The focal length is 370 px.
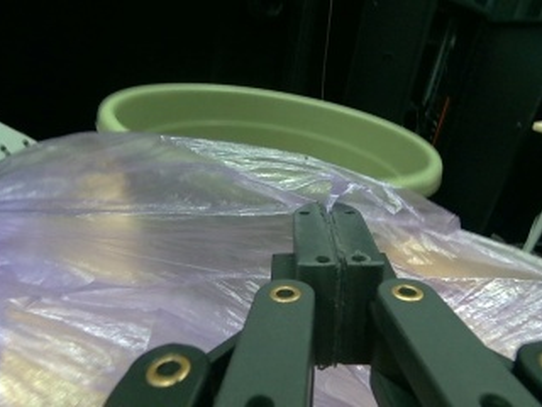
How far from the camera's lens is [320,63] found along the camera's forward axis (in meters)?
1.612

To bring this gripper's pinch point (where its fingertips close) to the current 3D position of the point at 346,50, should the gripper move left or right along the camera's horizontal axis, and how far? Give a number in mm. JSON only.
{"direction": "right", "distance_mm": 316}

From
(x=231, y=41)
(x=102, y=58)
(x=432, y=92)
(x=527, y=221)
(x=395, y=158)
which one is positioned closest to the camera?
(x=395, y=158)

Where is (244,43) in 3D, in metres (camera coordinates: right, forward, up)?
(-0.109, 1.568, 0.680)

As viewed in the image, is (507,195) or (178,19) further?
(507,195)

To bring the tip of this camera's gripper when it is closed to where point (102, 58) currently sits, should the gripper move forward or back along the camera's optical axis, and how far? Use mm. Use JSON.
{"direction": "forward", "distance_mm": 1232}

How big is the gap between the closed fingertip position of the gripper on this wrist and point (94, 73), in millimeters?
1475

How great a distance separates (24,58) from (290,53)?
966 millimetres

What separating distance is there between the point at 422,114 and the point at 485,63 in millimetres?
396

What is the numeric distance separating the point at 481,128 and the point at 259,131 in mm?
1737

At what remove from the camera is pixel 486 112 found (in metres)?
1.692

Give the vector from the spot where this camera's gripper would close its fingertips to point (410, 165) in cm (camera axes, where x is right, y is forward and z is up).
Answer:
(8.9, 15.7, 3.7)

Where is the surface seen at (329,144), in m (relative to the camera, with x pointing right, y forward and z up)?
(0.055, 0.338, 0.054)

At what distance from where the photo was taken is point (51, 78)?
1278 millimetres

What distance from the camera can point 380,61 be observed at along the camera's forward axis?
1.588 meters

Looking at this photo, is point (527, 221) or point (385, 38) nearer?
point (385, 38)

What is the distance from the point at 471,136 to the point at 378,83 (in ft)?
1.922

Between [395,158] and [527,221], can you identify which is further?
[527,221]

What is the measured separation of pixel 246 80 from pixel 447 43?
1127 millimetres

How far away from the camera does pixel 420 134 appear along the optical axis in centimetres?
206.0

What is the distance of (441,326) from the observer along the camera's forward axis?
0.195 feet

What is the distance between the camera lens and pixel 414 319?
61 millimetres

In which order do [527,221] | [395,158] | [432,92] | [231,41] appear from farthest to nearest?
[432,92], [527,221], [231,41], [395,158]

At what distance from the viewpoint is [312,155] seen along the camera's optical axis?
35.0 centimetres

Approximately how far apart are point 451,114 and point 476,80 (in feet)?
0.719

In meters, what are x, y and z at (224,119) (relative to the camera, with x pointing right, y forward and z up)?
(-0.042, 0.338, 0.076)

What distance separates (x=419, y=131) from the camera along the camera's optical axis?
6.746 ft
